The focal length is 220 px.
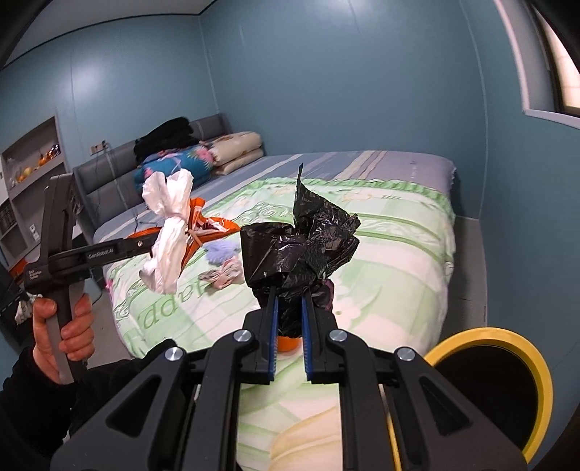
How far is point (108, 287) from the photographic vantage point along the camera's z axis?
2.261 ft

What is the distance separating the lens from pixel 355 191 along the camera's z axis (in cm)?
78.3

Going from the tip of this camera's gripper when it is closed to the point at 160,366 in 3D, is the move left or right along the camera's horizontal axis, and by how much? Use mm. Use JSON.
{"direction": "left", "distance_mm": 46}

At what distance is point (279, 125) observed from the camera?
1999mm

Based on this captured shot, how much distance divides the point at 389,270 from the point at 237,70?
250.0cm

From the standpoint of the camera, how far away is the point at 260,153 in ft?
7.221

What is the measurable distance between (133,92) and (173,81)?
499 millimetres

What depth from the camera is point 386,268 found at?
1.351 feet

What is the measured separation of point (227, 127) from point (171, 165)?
125.0cm

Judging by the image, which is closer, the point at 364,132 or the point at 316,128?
the point at 364,132

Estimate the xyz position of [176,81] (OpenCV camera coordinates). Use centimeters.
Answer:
(-127.9, -172.7, 182.1)

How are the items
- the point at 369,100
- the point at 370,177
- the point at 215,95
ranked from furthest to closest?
the point at 215,95
the point at 369,100
the point at 370,177

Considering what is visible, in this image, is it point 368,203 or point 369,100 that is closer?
point 368,203

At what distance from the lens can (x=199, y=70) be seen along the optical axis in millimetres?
1990

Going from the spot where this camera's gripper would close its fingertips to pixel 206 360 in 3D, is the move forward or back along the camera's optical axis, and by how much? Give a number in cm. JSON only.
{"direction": "back", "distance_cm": 6.3}

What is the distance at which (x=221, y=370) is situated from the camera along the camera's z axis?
60mm

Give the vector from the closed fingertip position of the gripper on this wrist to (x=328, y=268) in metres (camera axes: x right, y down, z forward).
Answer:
(0.022, -0.016, 0.003)

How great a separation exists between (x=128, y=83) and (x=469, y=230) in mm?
3283

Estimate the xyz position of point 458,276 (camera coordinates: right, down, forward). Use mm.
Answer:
(901, 225, 930)

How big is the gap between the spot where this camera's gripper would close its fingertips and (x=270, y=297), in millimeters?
24

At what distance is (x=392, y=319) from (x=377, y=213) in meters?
0.359

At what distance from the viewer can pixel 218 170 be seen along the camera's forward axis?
6.204ft

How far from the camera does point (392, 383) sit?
6.1 centimetres

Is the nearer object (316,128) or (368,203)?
(368,203)

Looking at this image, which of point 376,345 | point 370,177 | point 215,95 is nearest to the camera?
point 376,345

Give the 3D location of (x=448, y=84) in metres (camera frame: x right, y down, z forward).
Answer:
(1.063, -1.009, 0.935)

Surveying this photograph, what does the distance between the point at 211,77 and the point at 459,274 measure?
311.1 cm
